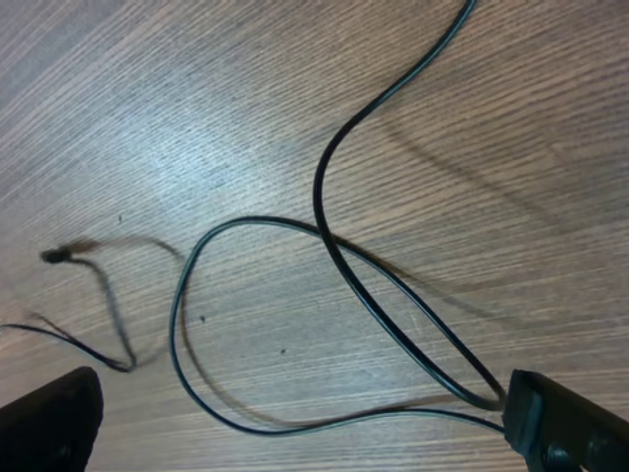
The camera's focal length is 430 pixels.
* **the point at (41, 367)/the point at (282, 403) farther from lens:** The point at (41, 367).
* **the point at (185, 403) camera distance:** 291mm.
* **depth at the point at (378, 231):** 202mm.
